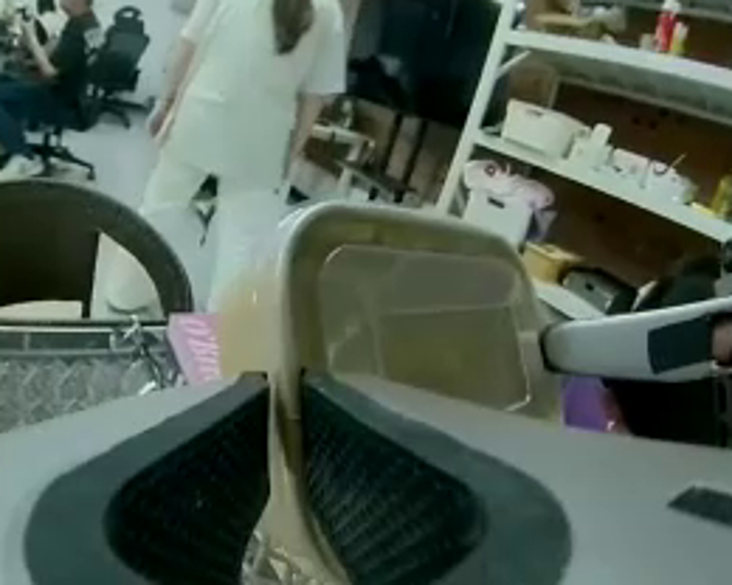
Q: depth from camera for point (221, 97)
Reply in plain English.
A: The distance from the camera to point (221, 97) is 104 cm.
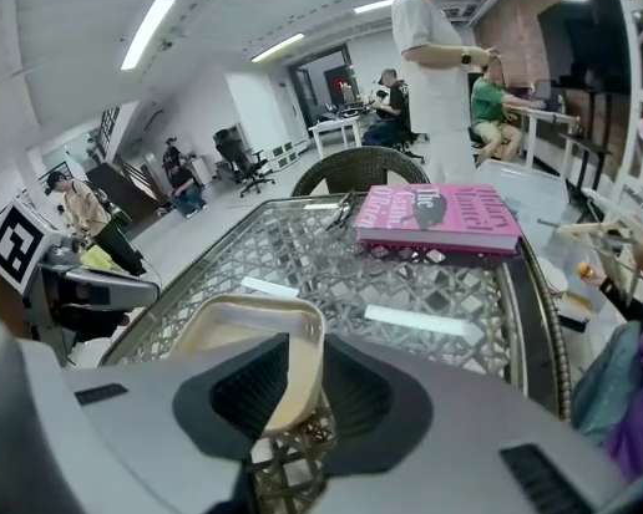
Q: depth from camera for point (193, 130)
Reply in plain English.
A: The distance from the camera to point (193, 130) is 330 cm.
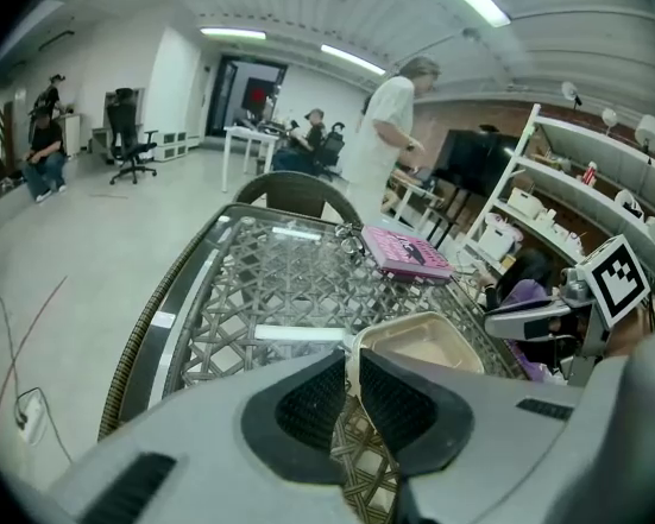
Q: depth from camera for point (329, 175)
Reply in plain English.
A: The distance from the camera to point (329, 175) is 441 cm.
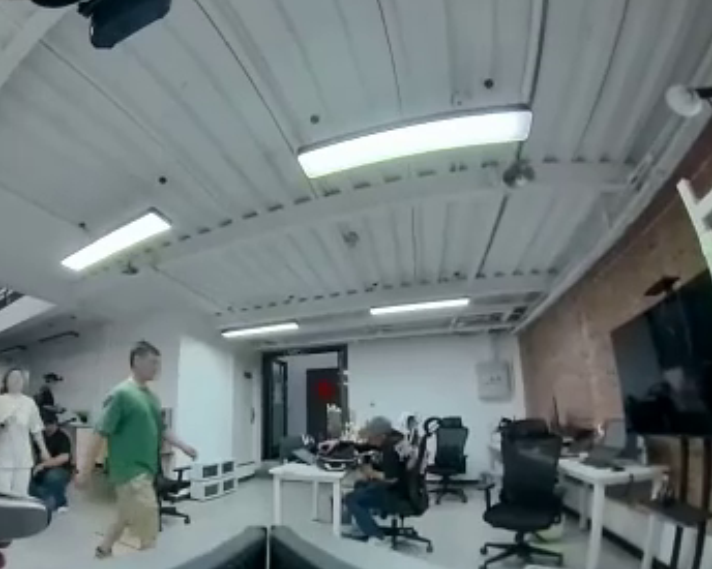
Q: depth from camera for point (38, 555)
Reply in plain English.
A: The distance from the camera to point (38, 555) is 95 cm.
